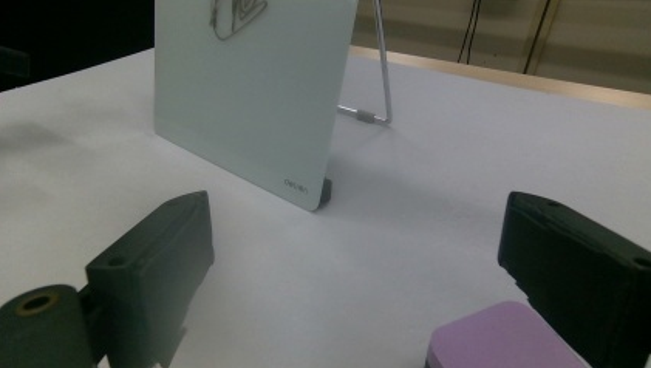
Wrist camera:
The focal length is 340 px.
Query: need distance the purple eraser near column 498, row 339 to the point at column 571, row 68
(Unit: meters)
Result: ~1.55 meters.
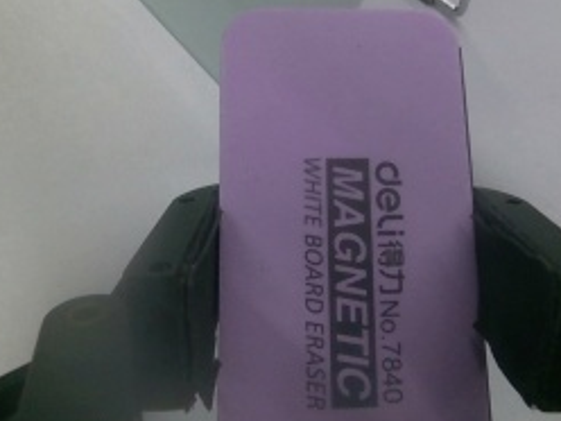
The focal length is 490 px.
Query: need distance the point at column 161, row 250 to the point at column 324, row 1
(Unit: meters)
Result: ~0.13 meters.
